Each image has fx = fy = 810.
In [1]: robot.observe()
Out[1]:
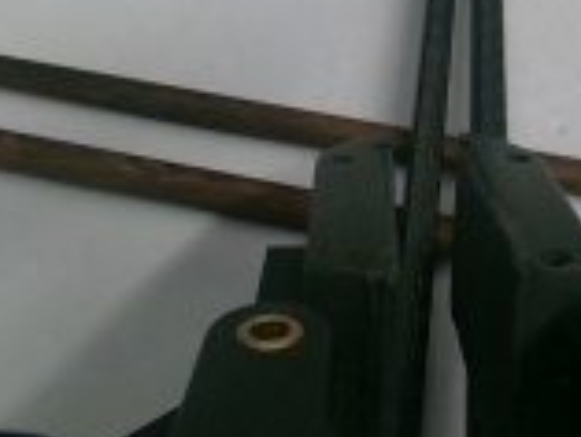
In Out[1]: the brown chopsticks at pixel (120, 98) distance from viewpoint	130 millimeters
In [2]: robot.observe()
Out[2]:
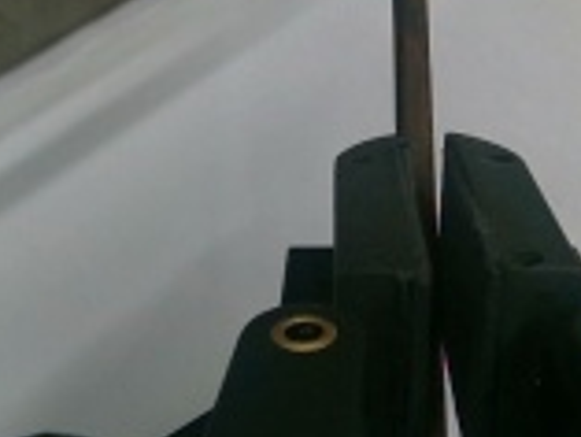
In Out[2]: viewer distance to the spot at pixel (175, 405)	166 millimeters
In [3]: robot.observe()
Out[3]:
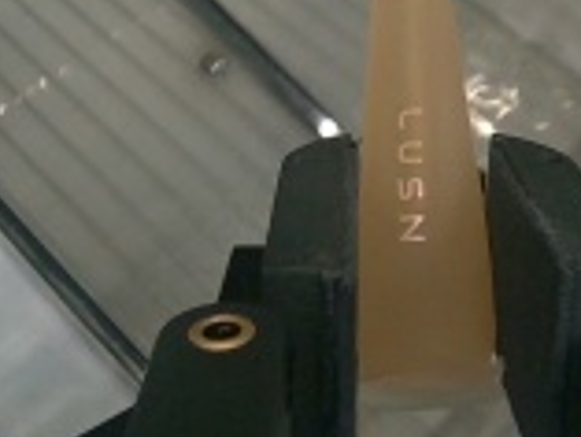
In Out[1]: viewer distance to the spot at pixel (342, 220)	84 millimeters
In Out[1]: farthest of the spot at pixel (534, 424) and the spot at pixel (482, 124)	The spot at pixel (482, 124)
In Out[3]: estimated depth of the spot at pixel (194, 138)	225 millimeters
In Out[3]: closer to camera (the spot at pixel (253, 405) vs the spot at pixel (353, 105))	The spot at pixel (253, 405)
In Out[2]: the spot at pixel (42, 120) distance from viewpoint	195 millimeters
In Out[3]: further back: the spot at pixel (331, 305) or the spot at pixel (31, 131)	The spot at pixel (31, 131)
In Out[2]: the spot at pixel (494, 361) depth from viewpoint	78 millimeters
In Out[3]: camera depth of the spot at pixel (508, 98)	227 millimeters
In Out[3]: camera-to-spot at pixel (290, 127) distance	226 millimeters
